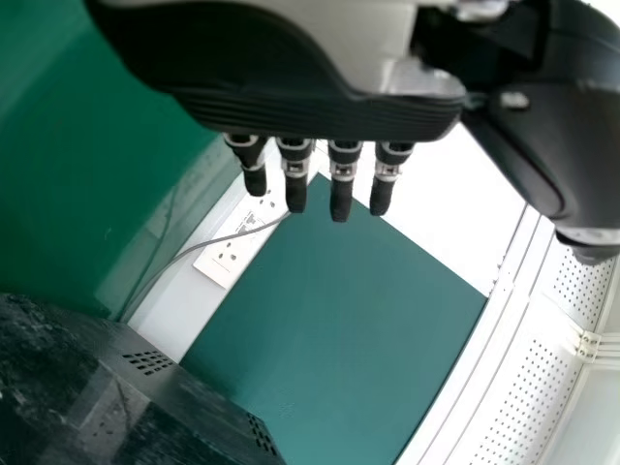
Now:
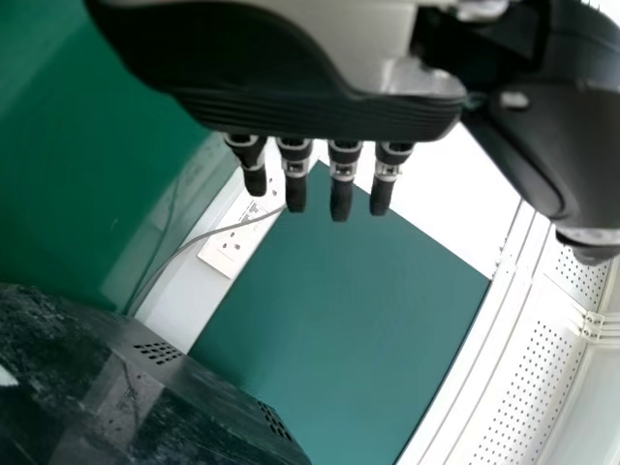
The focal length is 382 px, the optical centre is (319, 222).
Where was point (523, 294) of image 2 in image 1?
[520, 313]
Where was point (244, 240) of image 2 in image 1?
[240, 251]
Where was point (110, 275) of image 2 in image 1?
[104, 283]
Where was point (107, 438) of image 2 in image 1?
[85, 452]
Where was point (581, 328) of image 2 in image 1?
[577, 348]
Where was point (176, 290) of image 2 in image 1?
[171, 297]
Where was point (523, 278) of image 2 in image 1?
[520, 296]
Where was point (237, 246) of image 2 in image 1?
[233, 256]
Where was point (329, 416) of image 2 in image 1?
[320, 428]
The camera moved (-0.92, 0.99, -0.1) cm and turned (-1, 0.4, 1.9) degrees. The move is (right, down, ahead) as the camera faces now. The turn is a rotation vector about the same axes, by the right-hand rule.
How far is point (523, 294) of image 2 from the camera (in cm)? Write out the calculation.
In image 1: (520, 313)
Lens distortion: too large to triangulate
Estimated depth ≈ 69.8 cm
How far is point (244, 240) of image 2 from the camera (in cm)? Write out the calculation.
In image 1: (240, 251)
Lens distortion: small
Without the rotation = (240, 251) rotated by (1, -0.4, -1.9) degrees = (238, 247)
Disparity in y = 247 - 240 = 7 px, too small to triangulate
Estimated depth ≈ 59.8 cm
